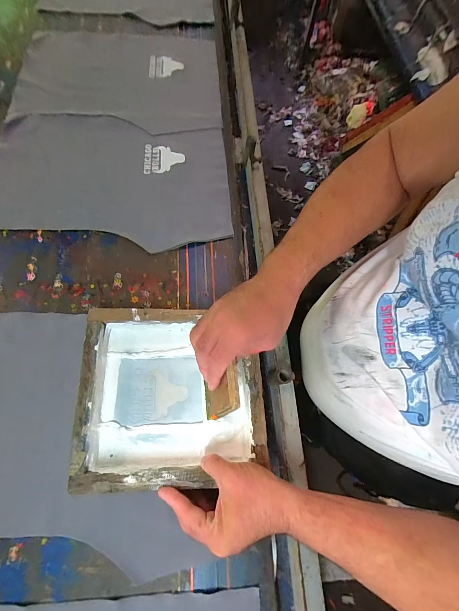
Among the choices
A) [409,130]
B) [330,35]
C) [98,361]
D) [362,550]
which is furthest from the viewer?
[330,35]

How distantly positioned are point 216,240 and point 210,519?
0.434 metres

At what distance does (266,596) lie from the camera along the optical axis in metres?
0.346

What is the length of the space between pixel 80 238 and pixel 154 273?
0.158m

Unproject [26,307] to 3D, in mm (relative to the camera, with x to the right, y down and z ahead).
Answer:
(-340, 5, 466)

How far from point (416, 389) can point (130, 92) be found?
805mm

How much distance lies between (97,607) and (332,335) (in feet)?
1.459

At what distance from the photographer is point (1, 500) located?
360 mm

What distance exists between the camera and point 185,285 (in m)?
0.506

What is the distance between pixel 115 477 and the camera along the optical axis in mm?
345

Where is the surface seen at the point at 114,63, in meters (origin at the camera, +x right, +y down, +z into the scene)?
(-0.279, -0.586, 0.706)

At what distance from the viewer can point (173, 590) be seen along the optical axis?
336mm

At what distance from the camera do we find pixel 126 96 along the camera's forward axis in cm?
66.3

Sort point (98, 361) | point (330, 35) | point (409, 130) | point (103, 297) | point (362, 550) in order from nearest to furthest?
point (362, 550), point (409, 130), point (98, 361), point (103, 297), point (330, 35)

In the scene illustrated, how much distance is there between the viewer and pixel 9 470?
1.241 feet

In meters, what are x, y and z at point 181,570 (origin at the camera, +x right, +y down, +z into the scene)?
(-0.061, 0.339, 0.344)

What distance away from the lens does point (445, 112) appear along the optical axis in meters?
0.272

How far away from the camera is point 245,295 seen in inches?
13.17

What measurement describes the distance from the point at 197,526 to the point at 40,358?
1.132 feet

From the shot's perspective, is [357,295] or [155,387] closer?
[357,295]

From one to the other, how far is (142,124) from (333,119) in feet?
5.833

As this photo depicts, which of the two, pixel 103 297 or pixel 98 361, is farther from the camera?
pixel 103 297

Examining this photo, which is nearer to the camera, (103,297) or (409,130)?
(409,130)
